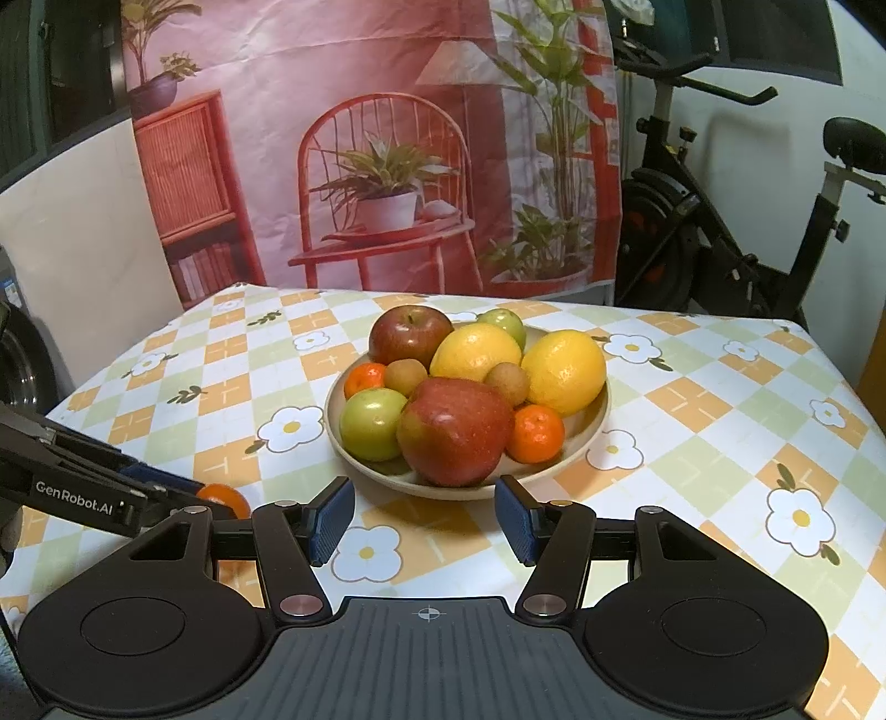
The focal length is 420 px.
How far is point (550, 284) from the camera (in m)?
1.149
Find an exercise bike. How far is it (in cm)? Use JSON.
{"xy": [678, 251], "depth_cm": 100.9}
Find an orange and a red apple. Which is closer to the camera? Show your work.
Orange: pixel (540, 433), depth ~ 23.0 cm
Red apple: pixel (457, 426), depth ~ 19.7 cm
Compare the depths: 19.7 < 23.0
Closer: red apple
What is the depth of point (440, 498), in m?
0.213
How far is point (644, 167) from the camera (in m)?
1.030
